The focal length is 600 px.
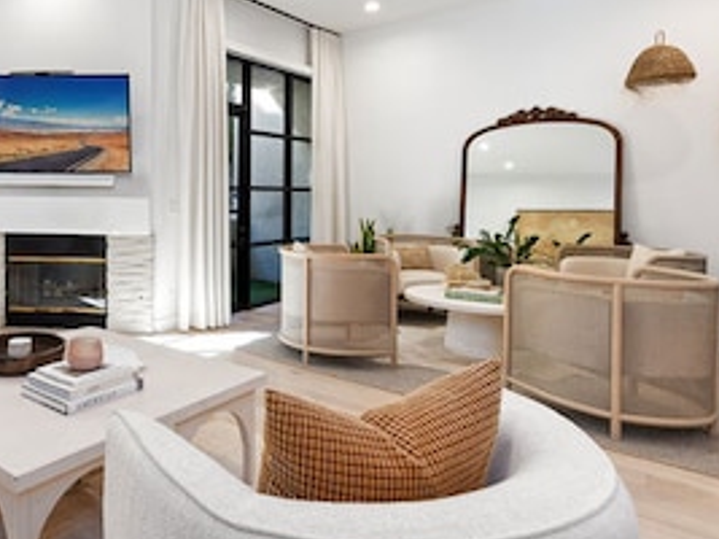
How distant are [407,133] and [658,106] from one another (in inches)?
77.5

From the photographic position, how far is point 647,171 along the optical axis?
561cm

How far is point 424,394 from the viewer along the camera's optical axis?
1.16 meters

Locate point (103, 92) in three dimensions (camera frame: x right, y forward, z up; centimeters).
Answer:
(-193, 409, 134)

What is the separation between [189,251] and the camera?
471cm

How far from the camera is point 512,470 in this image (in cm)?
116

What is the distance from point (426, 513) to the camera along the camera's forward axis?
81cm

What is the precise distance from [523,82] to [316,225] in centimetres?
225

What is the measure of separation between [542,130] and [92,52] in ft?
12.7

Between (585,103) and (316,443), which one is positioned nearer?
(316,443)

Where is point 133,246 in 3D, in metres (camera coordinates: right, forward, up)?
(-1.80, 4.42, 0.18)

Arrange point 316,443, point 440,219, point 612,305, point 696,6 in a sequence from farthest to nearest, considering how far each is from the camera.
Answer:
point 440,219 > point 696,6 > point 612,305 > point 316,443

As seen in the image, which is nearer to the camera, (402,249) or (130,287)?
(130,287)

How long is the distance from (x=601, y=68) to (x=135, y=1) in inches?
150

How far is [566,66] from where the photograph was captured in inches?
227

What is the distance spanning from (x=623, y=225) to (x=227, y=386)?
4.40 meters

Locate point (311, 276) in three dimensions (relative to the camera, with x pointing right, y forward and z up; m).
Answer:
(-0.38, 3.97, -0.03)

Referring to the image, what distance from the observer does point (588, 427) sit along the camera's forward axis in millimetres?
3444

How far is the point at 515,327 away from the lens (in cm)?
357

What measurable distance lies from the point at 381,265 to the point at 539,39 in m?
3.04

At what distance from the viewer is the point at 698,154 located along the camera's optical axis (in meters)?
5.46

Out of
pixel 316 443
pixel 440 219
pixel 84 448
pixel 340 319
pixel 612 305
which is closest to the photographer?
pixel 316 443

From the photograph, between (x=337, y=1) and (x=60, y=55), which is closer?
(x=60, y=55)
